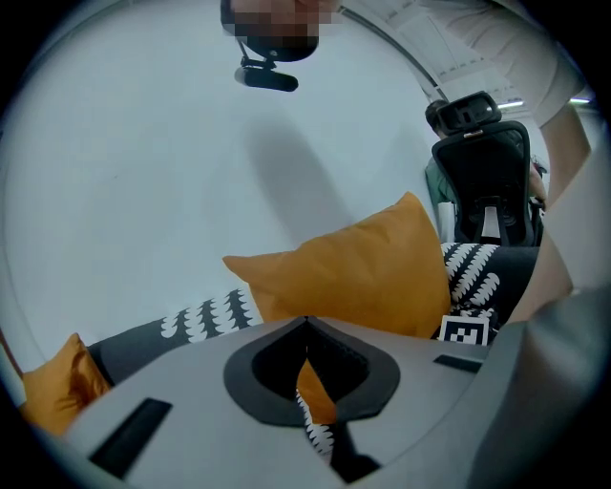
How far back from the lens is point (214, 274)? In cm, please. -> 30.5 centimetres
Q: distance between point (229, 207) and point (298, 178)? In cm, please. -> 19.6 centimetres
Seen from the camera, which is farther off, point (298, 178) or point (417, 138)? -> Point (417, 138)
From where the camera sits, does point (277, 239) lie nearer than point (229, 207)? True or false? -> False
What's the range from the camera to point (226, 218)? In cm, please. -> 30.7 centimetres
Please tell me the depth of point (280, 142) as seen from the camera. In cm, please. -> 33.9 centimetres
